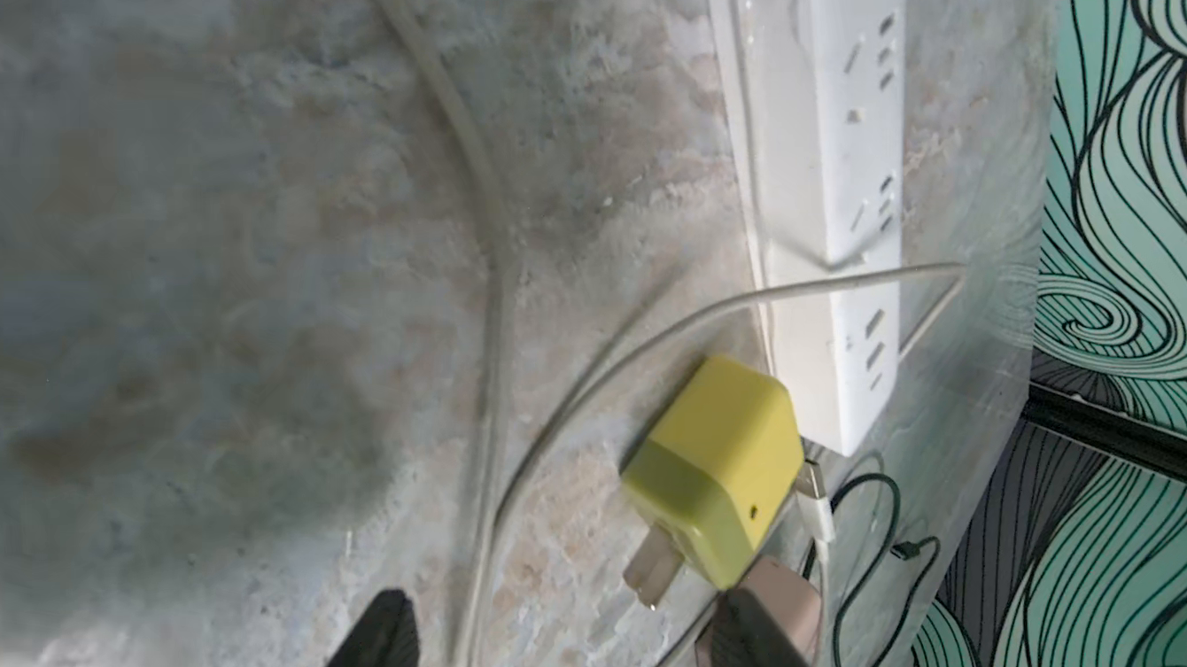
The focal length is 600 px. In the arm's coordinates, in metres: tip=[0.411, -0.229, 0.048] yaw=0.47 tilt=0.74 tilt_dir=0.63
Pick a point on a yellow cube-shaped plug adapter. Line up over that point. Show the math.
Yellow cube-shaped plug adapter: pixel (720, 467)
Where the gripper would land: (429, 481)
Error right in the image ≈ 0.066 m
Error up in the image ≈ -0.014 m (measured parallel to the ground, though from here the point appears above the landing spot)
Image right, in the arm's axes = (cos(yaw), sin(yaw)) = (cos(0.47), sin(0.47)) = (0.892, 0.453)
Image up, in the arm's axes = (-sin(yaw), cos(yaw)) = (-0.453, 0.892)
Move = error right × image right + error up × image up = 0.066 × (0.892, 0.453) + (-0.014) × (-0.453, 0.892) = (0.065, 0.017) m
New position = tip + move = (0.411, -0.229) + (0.065, 0.017) = (0.476, -0.212) m
Length of the move = √(0.065² + 0.017²) = 0.067 m
Already lined up (within 0.02 m)? 0.067 ≥ 0.02, so no
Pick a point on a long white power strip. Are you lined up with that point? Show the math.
Long white power strip: pixel (847, 100)
Where the gripper would land: (429, 481)
Error right in the image ≈ 0.098 m
Error up in the image ≈ 0.067 m
Image right, in the arm's axes = (cos(yaw), sin(yaw)) = (cos(0.47), sin(0.47)) = (0.892, 0.453)
Image up, in the arm's axes = (-sin(yaw), cos(yaw)) = (-0.453, 0.892)
Move = error right × image right + error up × image up = 0.098 × (0.892, 0.453) + 0.067 × (-0.453, 0.892) = (0.057, 0.104) m
New position = tip + move = (0.411, -0.229) + (0.057, 0.104) = (0.468, -0.125) m
Length of the move = √(0.057² + 0.104²) = 0.119 m
Lined up (within 0.02 m)? 0.119 ≥ 0.02, so no
